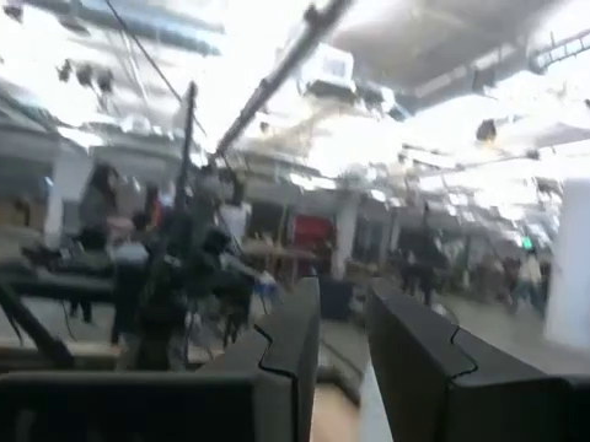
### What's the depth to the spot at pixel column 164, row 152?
The camera is 5.00 meters from the spot at pixel column 164, row 152.

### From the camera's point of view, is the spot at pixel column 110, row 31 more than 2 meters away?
Yes

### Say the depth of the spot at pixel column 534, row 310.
Estimated at 5.34 meters.

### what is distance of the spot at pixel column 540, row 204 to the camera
About 5.54 meters.

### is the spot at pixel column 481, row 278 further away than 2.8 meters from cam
Yes

